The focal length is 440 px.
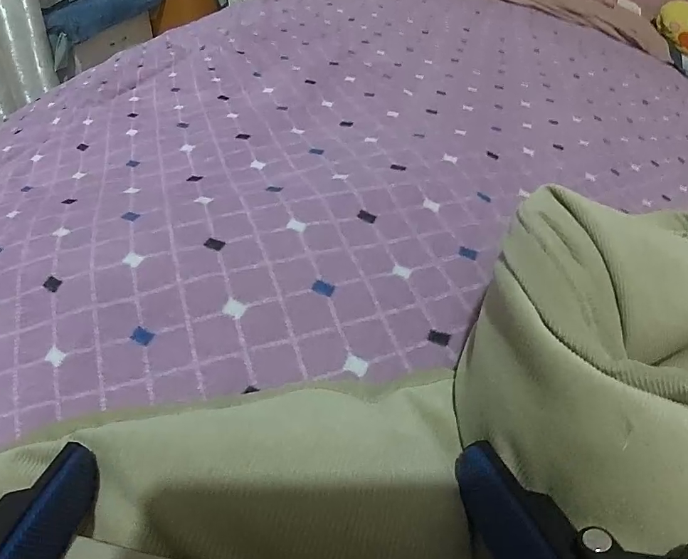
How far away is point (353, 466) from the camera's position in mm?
98

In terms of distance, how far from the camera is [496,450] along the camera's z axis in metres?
0.099

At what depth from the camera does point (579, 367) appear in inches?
3.56

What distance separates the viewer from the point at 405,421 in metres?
0.113

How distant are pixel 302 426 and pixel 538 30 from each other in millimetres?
799

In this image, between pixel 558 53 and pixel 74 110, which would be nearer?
pixel 74 110

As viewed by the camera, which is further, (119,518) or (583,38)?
(583,38)

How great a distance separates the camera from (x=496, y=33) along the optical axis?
0.544m

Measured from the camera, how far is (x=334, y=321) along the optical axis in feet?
0.528

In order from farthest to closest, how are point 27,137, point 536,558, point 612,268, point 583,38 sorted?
point 583,38
point 27,137
point 612,268
point 536,558

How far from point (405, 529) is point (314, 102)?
281 mm

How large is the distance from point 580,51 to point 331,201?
63.6 centimetres

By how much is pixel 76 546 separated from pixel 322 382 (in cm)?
9.0

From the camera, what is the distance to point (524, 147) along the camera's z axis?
0.278 metres

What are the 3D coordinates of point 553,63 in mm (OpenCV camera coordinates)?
(276, -278, 469)

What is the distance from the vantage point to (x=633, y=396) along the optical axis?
0.078 m

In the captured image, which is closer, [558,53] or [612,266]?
[612,266]

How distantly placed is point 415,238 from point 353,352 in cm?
7.0

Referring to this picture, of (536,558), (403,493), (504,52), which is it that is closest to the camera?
(536,558)

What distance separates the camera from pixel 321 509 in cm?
9.0

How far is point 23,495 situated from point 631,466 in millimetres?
126

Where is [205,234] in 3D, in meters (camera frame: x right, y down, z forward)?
(-0.061, -0.021, 0.188)

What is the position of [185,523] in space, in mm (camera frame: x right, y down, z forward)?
(-34, 55, 83)
